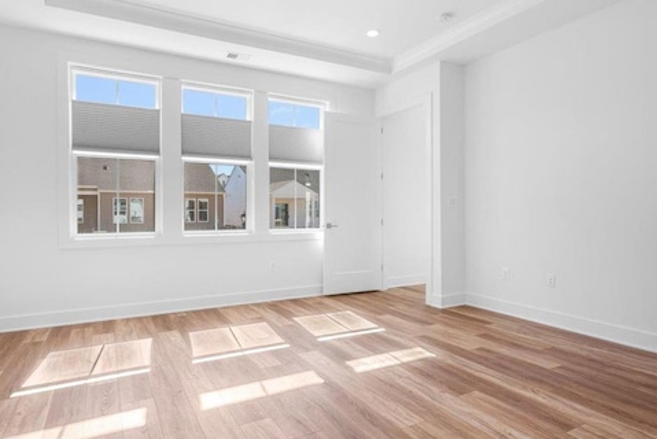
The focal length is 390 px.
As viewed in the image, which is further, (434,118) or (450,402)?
(434,118)

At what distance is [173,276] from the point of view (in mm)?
4509

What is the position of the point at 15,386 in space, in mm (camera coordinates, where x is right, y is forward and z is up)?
(-2127, 2588, -1130)

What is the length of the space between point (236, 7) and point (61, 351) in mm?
3494

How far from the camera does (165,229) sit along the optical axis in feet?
14.6

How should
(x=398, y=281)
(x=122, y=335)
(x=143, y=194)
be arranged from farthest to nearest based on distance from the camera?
(x=398, y=281), (x=143, y=194), (x=122, y=335)

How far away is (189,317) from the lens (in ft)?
14.1

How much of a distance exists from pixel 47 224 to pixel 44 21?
1.98 metres

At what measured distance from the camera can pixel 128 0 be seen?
11.6 feet

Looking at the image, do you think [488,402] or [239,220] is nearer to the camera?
[488,402]

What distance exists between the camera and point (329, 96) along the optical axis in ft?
18.3

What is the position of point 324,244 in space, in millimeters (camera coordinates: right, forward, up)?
(-70, 5440, -346)

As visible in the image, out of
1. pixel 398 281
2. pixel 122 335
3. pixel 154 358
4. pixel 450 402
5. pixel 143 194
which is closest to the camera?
pixel 450 402

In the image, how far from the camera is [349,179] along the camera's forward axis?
5.62 meters

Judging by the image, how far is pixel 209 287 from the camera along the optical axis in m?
4.73

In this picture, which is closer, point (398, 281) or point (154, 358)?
point (154, 358)

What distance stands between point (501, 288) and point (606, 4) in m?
2.94

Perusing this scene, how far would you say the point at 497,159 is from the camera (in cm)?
465

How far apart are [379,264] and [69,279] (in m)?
3.93

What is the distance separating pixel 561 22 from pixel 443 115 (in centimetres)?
144

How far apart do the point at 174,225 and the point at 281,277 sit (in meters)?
1.55

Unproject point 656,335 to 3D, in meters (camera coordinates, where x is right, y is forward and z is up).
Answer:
(2.67, 3.37, -0.94)

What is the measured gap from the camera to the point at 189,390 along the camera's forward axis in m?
2.58
